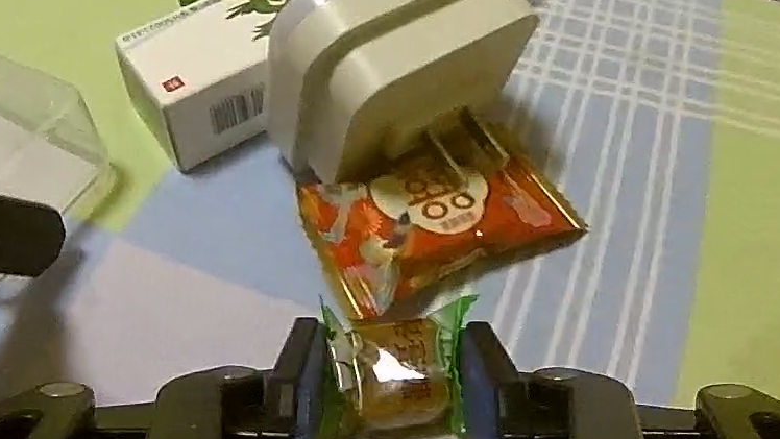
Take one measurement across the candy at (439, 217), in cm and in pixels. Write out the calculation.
Real size ≈ 3.2 cm
Edges: (410, 150), (462, 269)
Apparent size = √((462 − 410)² + (269 − 150)²) = 130 px
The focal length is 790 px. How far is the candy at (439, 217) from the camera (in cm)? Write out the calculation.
Distance = focal length × real size ÷ apparent size = 790 × 3.2 ÷ 130 = 19.4 cm
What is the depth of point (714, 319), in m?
0.18
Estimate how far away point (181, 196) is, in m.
0.21
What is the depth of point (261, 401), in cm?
9.8
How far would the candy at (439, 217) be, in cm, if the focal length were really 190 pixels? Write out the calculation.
Distance = focal length × real size ÷ apparent size = 190 × 3.2 ÷ 130 = 4.7 cm
